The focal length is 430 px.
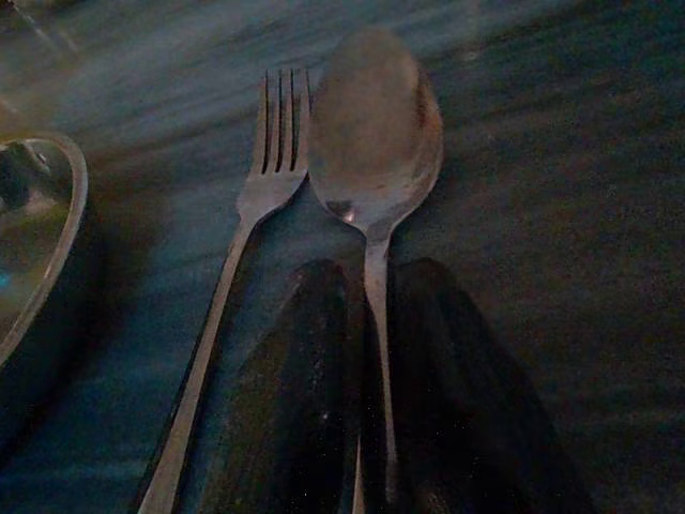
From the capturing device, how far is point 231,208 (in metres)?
0.131

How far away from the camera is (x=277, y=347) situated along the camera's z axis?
0.235 ft

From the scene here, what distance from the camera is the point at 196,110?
0.573ft

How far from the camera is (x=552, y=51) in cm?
12.5

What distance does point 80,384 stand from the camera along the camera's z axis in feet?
0.369

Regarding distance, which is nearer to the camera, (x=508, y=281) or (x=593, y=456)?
(x=593, y=456)

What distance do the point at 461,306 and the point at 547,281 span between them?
2.1 centimetres

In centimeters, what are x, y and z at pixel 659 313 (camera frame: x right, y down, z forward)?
(5.9, 1.2, 8.0)

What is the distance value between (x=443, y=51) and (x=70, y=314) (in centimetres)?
13.3

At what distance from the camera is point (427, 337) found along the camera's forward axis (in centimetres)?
7.4

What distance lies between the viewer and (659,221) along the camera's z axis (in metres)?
0.089

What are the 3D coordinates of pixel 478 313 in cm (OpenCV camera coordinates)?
(2.6, 1.2, 8.3)

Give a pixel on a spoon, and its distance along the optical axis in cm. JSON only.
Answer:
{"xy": [375, 129], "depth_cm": 12.2}

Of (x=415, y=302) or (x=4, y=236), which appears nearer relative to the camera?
(x=415, y=302)

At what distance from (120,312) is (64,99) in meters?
0.179

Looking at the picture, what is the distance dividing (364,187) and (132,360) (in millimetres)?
77

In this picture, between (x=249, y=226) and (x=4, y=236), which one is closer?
(x=249, y=226)

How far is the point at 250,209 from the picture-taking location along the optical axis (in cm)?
12.2
